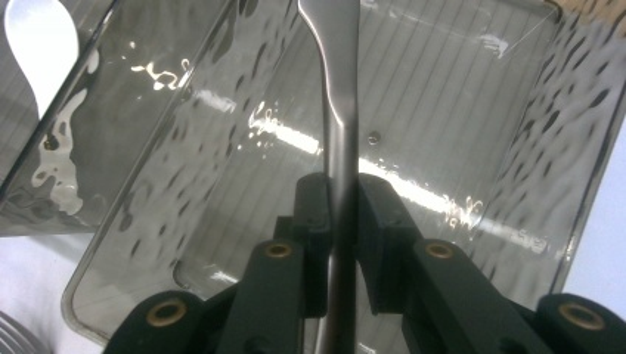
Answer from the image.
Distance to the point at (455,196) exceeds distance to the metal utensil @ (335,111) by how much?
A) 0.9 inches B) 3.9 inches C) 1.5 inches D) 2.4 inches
B

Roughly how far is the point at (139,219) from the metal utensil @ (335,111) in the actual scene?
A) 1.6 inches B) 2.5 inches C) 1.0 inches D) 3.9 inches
D

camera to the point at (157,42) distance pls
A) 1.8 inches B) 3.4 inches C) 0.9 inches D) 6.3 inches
D

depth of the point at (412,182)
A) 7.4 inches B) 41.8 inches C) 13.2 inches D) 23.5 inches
A

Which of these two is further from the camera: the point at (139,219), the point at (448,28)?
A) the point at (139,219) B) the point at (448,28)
B

